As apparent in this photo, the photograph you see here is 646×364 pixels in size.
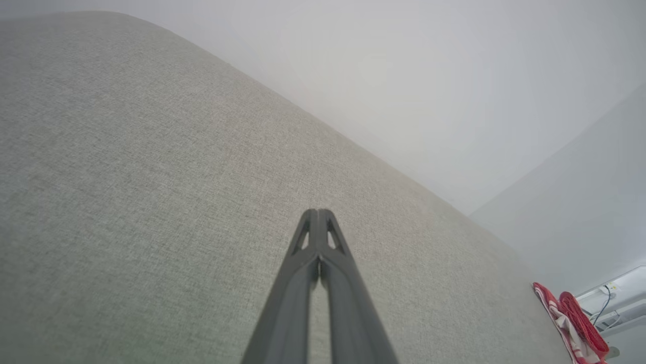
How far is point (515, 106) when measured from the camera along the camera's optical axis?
1.971ft

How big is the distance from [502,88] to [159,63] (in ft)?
2.248

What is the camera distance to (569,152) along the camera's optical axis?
27.08 inches

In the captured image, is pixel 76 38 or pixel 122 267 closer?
pixel 122 267

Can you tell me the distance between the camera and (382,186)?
370 millimetres

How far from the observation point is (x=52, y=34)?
23.8 centimetres

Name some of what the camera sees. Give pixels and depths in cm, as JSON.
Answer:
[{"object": "garment", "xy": [575, 324], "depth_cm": 42.4}]

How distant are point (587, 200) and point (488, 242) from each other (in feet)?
2.056

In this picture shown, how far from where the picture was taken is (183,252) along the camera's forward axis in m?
0.167

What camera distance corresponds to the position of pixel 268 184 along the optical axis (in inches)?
9.59

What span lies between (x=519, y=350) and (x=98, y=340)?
42.5cm

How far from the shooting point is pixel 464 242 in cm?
40.0

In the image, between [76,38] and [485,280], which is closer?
[76,38]

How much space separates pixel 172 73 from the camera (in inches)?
11.51

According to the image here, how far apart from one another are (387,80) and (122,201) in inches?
22.02

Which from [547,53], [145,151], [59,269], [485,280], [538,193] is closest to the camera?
[59,269]

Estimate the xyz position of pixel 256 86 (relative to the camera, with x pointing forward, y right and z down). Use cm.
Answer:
(39.5, -10.3, -14.1)

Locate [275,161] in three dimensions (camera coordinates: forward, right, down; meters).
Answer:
(0.274, -0.050, -0.016)
